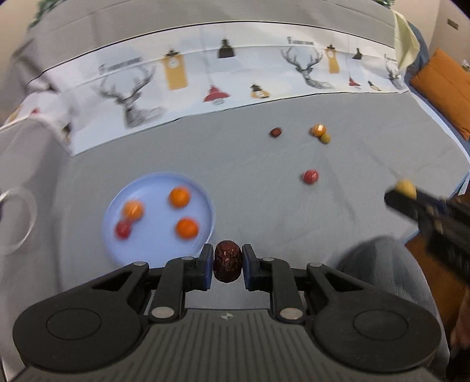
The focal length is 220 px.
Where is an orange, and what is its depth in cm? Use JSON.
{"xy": [180, 195], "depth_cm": 38.5}
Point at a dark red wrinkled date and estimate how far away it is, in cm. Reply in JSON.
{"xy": [227, 255], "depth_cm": 12.9}
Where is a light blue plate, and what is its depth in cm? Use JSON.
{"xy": [154, 243], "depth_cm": 35.2}
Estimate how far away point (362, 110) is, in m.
0.625
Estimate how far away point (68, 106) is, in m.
0.461
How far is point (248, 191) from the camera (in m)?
0.425
